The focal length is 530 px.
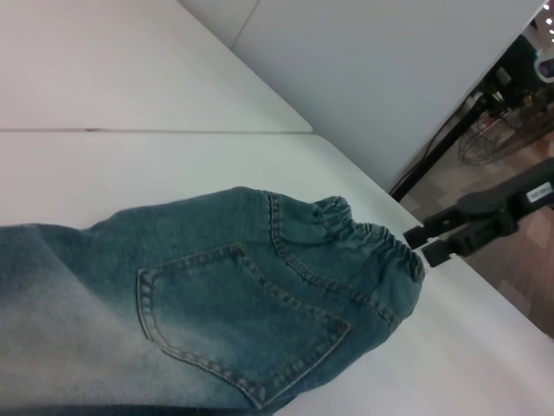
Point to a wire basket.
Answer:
(503, 135)

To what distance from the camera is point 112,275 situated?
0.32m

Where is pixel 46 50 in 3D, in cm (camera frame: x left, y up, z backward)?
(22.3, 15.9, -52.9)

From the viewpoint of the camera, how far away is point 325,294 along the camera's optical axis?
42.4 centimetres

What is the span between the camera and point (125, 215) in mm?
365

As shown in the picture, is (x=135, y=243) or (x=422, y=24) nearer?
(x=135, y=243)

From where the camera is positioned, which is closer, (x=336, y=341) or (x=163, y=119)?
(x=336, y=341)

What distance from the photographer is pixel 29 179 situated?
1.209 feet

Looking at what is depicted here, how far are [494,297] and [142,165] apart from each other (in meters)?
0.52

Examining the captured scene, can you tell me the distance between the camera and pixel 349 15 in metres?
0.83

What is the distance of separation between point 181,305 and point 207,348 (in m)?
0.03

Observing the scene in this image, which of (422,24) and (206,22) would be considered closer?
(422,24)

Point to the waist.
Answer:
(372,238)

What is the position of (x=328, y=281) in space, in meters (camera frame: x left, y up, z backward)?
(-0.047, -0.058, -0.435)

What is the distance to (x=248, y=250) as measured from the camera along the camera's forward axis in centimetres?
41.5

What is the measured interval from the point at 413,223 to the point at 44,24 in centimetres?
54.3

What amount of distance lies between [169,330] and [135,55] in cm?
44.3

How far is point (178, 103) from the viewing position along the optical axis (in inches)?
24.37

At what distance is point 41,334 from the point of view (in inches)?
10.52
